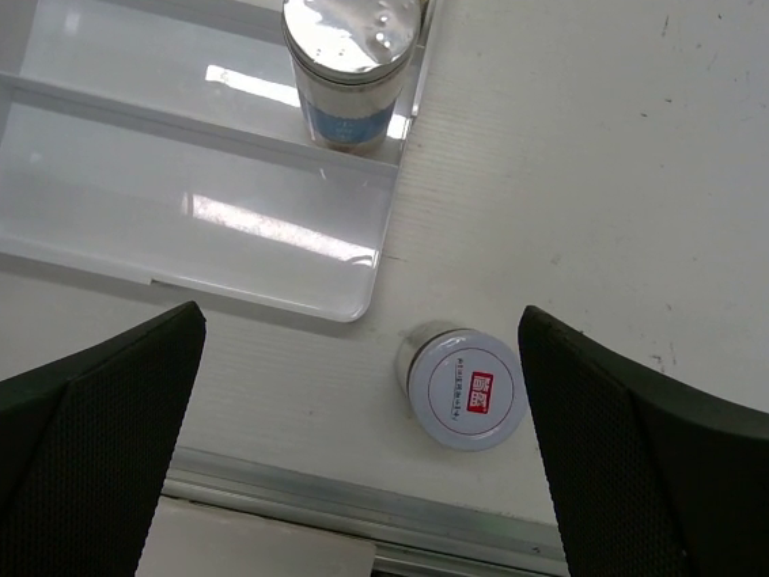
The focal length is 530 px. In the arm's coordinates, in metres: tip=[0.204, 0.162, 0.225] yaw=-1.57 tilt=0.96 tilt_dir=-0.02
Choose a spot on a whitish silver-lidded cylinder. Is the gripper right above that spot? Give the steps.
Whitish silver-lidded cylinder: at (349, 7)
Going straight down, the gripper lands at: (361, 305)
Offset right in the picture ≈ -0.007 m
Offset up in the picture ≈ 0.123 m
Picture right, in the arm's axes = (cos(yaw), sin(yaw)) = (cos(-1.57), sin(-1.57)) = (0.001, -1.000)
Picture up, in the arm's axes = (-sin(yaw), cos(yaw)) = (1.000, 0.001)
Move = offset right × picture right + offset up × picture up = -0.007 × (0.001, -1.000) + 0.123 × (1.000, 0.001) = (0.123, 0.007) m
New position = tip + move = (0.204, 0.162) + (0.123, 0.007) = (0.327, 0.169) m
Distance to move = √(0.123² + 0.007²) = 0.123 m
Lined up (within 0.02 m)? 0.123 ≥ 0.02, so no
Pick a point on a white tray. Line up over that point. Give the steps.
White tray: at (129, 141)
Going straight down, the gripper lands at: (361, 305)
Offset right in the picture ≈ -0.158 m
Offset up in the picture ≈ 0.108 m
Picture right, in the arm's axes = (cos(yaw), sin(yaw)) = (cos(-1.57), sin(-1.57)) = (0.001, -1.000)
Picture up, in the arm's axes = (-sin(yaw), cos(yaw)) = (1.000, 0.001)
Move = offset right × picture right + offset up × picture up = -0.158 × (0.001, -1.000) + 0.108 × (1.000, 0.001) = (0.108, 0.158) m
New position = tip + move = (0.204, 0.162) + (0.108, 0.158) = (0.312, 0.320) m
Distance to move = √(0.108² + 0.158²) = 0.191 m
Lined up already (within 0.02 m)? 0.191 ≥ 0.02, so no
